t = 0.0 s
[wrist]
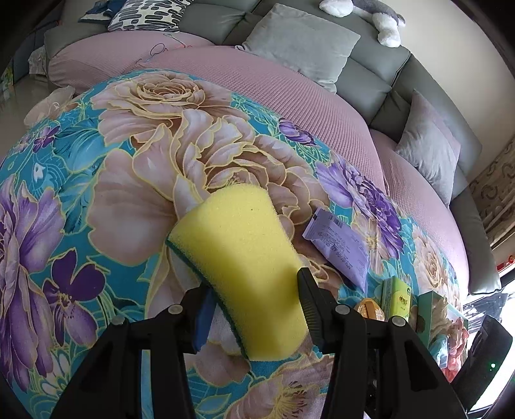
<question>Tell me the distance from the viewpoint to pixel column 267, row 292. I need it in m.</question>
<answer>Approximately 0.096 m.</answer>
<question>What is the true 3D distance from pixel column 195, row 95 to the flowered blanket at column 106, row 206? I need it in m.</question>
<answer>Estimated: 0.218 m.</answer>
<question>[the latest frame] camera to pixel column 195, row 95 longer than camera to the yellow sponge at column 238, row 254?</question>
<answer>Yes.</answer>
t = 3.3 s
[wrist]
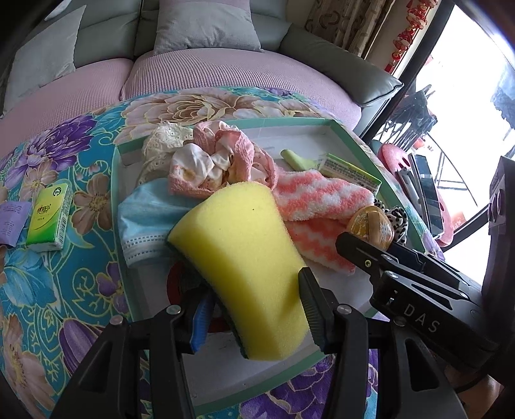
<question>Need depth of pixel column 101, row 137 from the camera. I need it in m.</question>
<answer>0.184 m.</answer>
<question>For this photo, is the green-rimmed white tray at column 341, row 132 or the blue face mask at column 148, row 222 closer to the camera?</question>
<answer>The closer one is the blue face mask.</answer>
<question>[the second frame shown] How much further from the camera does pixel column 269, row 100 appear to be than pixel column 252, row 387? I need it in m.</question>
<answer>Approximately 0.216 m.</answer>
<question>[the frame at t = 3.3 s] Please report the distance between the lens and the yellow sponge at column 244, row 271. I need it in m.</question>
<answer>It's roughly 0.090 m from the lens.</answer>
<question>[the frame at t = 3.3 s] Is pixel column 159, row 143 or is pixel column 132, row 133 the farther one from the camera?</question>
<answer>Farther: pixel column 132, row 133</answer>
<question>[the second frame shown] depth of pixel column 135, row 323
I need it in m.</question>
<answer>Roughly 0.067 m from the viewpoint.</answer>
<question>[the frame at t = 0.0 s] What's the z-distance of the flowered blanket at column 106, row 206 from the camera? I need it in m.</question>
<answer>0.132 m from the camera.</answer>
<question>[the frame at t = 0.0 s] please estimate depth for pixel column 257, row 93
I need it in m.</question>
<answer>0.341 m.</answer>
